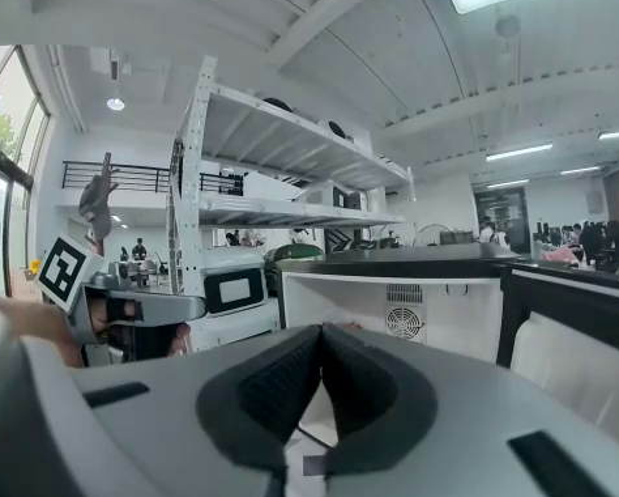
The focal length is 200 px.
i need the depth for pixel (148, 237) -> 4792 mm.
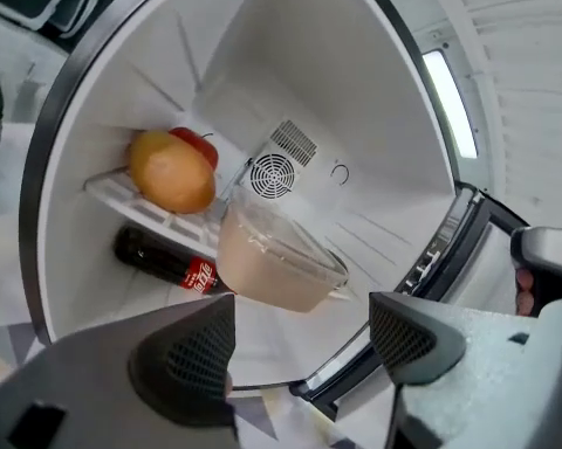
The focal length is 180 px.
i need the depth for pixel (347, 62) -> 134 mm.
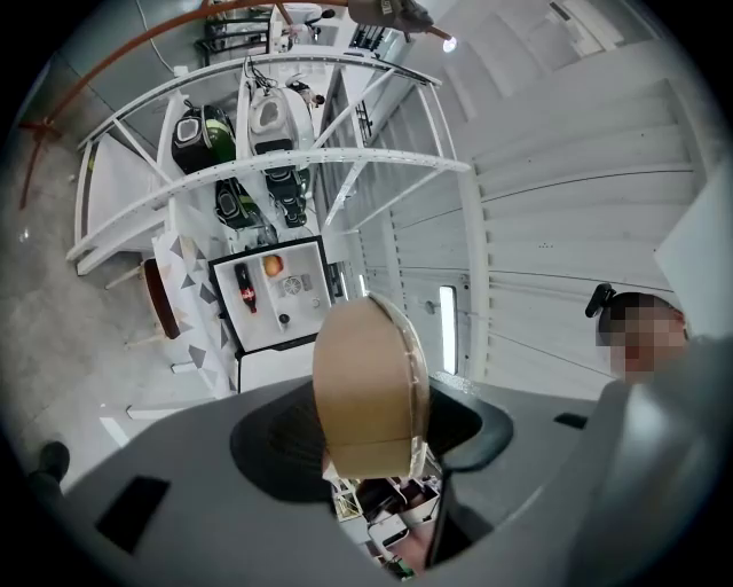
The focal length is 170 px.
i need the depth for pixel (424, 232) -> 2479 mm.
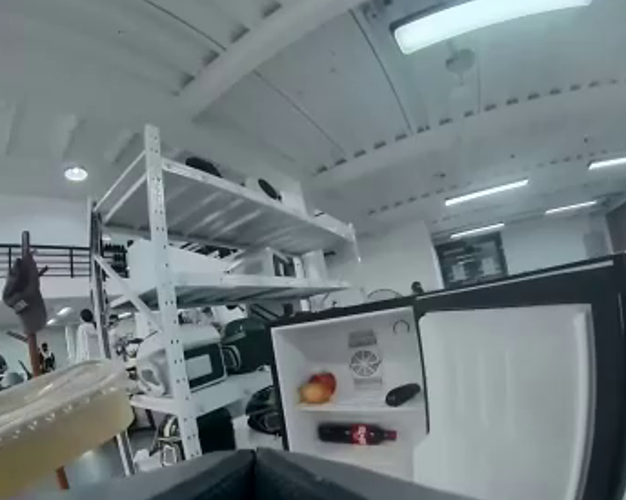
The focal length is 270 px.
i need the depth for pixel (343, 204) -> 4410 mm.
